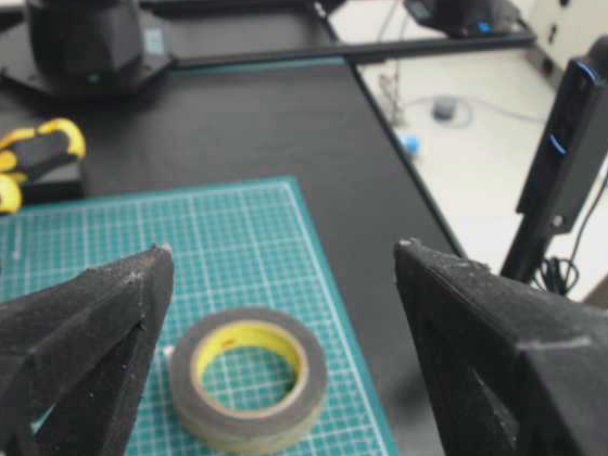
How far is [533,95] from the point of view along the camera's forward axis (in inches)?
87.01

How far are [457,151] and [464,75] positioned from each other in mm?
414

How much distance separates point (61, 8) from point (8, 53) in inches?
4.46

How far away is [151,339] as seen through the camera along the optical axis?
0.483 ft

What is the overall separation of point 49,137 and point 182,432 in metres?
0.226

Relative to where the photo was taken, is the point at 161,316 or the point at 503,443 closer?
the point at 503,443

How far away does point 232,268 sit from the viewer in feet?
2.012

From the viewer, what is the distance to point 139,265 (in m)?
0.139

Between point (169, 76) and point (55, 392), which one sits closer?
point (55, 392)

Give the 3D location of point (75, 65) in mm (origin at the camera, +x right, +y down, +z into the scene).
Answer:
(-254, -181, 766)

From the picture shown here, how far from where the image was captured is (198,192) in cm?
68.1

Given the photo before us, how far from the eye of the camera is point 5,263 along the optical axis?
597mm

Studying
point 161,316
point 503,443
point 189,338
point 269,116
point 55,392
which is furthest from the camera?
point 269,116

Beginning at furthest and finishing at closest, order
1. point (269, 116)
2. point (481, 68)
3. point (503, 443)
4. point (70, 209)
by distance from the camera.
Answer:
point (481, 68) > point (269, 116) > point (70, 209) > point (503, 443)

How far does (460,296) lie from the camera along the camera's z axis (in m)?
0.120

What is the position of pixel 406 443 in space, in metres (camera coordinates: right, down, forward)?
(0.075, 0.157, 0.503)

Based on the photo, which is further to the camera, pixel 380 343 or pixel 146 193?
pixel 146 193

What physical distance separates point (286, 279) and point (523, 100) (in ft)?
5.840

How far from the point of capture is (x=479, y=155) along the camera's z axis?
6.426 ft

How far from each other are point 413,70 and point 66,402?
2.234m

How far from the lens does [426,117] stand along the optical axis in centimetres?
207.2

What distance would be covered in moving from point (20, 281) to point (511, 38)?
0.682 meters

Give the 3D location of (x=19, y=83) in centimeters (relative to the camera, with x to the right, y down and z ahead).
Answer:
(-31.6, -16.1, 76.2)
